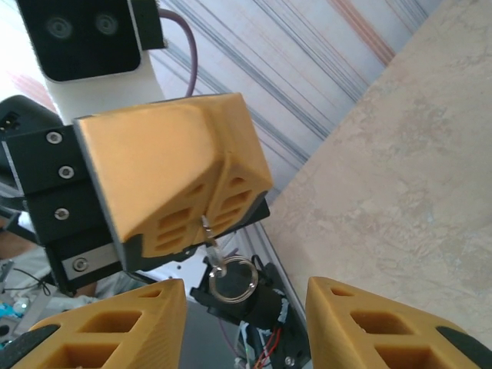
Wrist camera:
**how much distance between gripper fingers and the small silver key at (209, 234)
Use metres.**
About 0.023 m from the small silver key at (209, 234).

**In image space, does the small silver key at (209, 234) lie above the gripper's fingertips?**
Yes.

